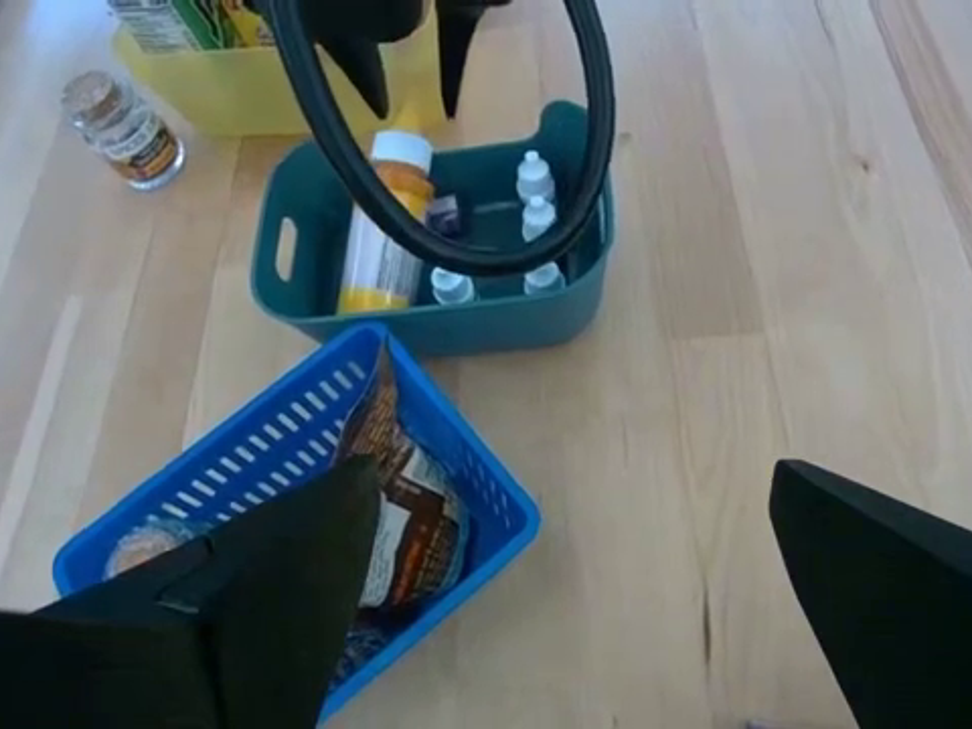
Work out the vector from the gripper's fingertips to the small jar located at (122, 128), giving x, y, z in inches along the camera axes x forward, y right, z down.
=> (10.1, -9.1, -6.2)
Please state where the brown packet is relative to the camera as three numbers (x, y, z) in inches, using axes x forward, y right, z down.
=> (9.5, -1.3, 2.3)
